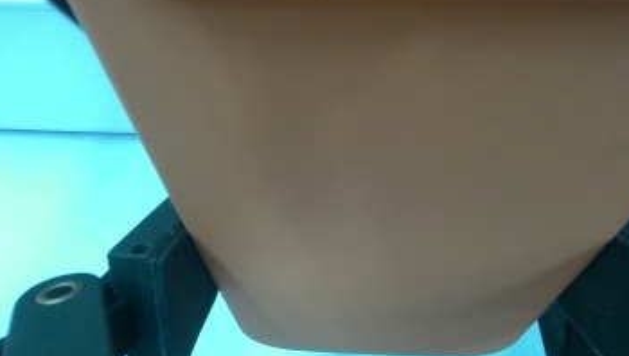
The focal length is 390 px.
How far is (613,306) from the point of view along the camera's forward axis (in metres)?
0.063

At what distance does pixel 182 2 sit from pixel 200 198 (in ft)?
0.107

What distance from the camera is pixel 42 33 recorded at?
7.90 inches

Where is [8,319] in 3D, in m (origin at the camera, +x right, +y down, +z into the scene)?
(-0.144, 0.067, 0.192)

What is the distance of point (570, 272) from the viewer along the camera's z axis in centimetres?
6.9

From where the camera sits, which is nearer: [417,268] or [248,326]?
[417,268]

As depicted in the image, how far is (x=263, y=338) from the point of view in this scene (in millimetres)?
103

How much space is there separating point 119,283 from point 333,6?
0.191 ft

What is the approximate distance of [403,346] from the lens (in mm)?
98

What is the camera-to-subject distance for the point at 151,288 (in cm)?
6.7

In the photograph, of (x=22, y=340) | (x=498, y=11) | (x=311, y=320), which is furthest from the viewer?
(x=311, y=320)

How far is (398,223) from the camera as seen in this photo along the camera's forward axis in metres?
0.061

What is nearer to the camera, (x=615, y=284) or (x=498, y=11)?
(x=498, y=11)

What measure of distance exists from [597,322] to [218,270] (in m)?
0.073

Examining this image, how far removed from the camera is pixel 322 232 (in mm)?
65

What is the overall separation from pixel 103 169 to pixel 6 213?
54mm

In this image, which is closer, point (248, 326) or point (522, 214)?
point (522, 214)

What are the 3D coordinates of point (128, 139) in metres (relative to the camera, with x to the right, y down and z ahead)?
(-0.122, -0.026, 0.263)

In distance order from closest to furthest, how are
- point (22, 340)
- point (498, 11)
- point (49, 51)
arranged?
point (498, 11) → point (22, 340) → point (49, 51)

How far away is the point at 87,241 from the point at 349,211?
0.203 meters

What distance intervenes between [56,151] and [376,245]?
10.33 inches

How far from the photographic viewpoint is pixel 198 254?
79mm

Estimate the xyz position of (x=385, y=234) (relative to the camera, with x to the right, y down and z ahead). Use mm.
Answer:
(12, 9, 64)
